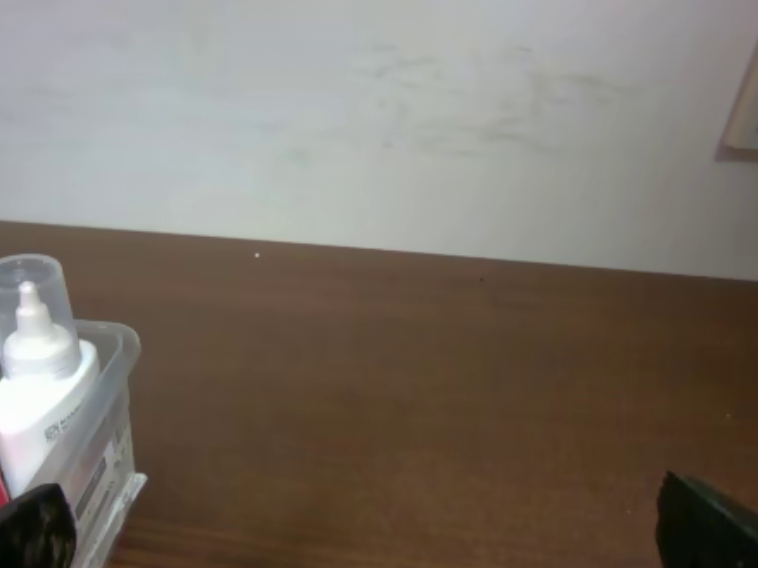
Input: how far do I still have to push forward to be even with the white bottle @ 49,363
Use centimeters.
Output: 12.7
Input: Q: how far are the fingertips from the container @ 88,465? Use centimeters.
Output: 17.4
Input: Does the white bottle @ 49,363 lie on the left-hand or right-hand side of the gripper?
Output: left
